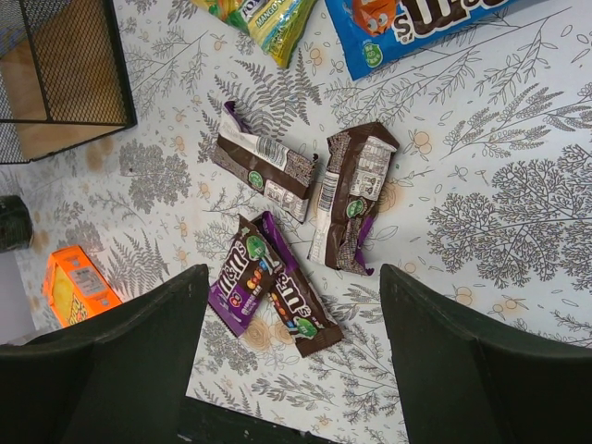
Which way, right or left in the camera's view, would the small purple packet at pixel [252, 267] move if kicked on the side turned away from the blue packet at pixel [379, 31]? right
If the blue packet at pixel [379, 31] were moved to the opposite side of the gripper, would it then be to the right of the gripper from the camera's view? no
